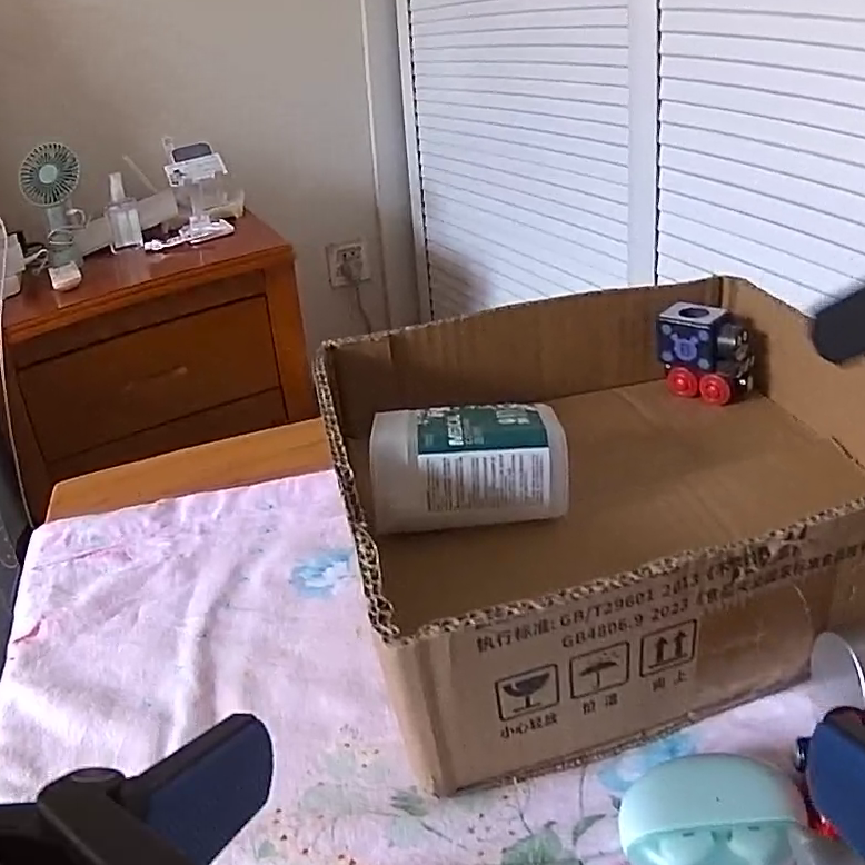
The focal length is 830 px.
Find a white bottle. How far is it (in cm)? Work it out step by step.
Location: (470, 467)
Edge pixels: (373, 474), (567, 459)
Apparent size = √((567 - 373)² + (474 - 459)²) = 195 px
Physical size ≈ 8.1 cm
Distance from the camera = focal length · physical size / apparent size = 830 · 8.1 / 195 = 34.5 cm
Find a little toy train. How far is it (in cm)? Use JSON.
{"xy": [707, 354], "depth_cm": 45.2}
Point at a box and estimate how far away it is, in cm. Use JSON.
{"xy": [663, 604], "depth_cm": 25.5}
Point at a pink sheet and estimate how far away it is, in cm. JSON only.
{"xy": [185, 626], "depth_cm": 35.2}
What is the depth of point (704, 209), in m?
0.802
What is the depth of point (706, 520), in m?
0.371
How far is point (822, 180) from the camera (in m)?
0.652
